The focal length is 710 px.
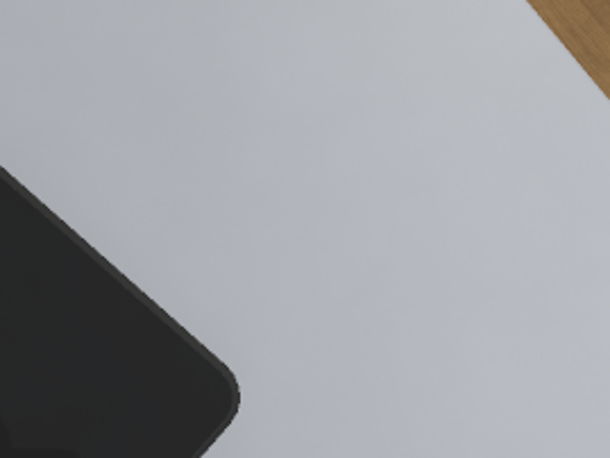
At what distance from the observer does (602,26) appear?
1061 mm

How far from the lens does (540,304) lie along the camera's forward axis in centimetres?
19.9

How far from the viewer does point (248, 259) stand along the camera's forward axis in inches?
7.51

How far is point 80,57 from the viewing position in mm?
192
